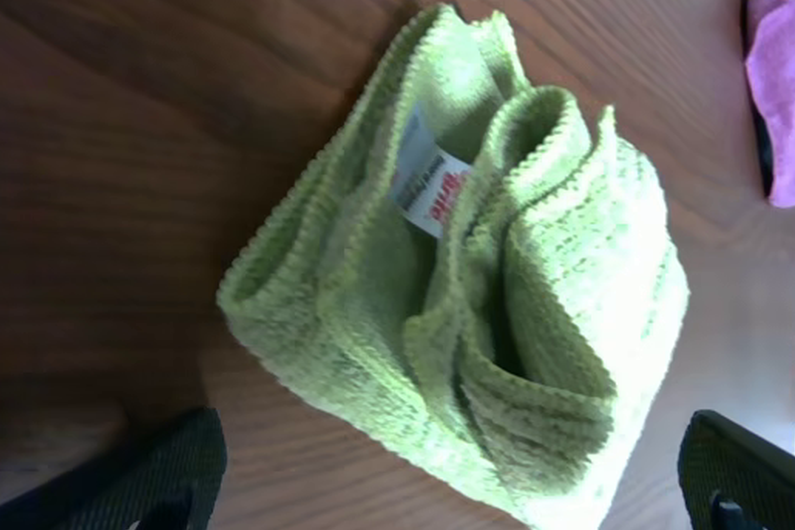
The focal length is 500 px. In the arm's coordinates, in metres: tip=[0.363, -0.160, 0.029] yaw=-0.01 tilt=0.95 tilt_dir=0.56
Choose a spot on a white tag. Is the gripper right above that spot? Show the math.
White tag: pixel (431, 172)
Where the gripper would land: (350, 403)
Offset right in the image ≈ 0.023 m
Offset up in the image ≈ 0.055 m
Image right, in the arm's axes = (cos(yaw), sin(yaw)) = (cos(-0.01), sin(-0.01)) = (1.000, -0.010)
Image up, in the arm's axes = (-sin(yaw), cos(yaw)) = (0.010, 1.000)
Move = offset right × image right + offset up × image up = 0.023 × (1.000, -0.010) + 0.055 × (0.010, 1.000) = (0.024, 0.055) m
Target = tip + move = (0.363, -0.160) + (0.024, 0.055) = (0.387, -0.105) m
Distance to move = √(0.024² + 0.055²) = 0.060 m
Lined up (within 0.02 m)? 0.060 ≥ 0.02, so no
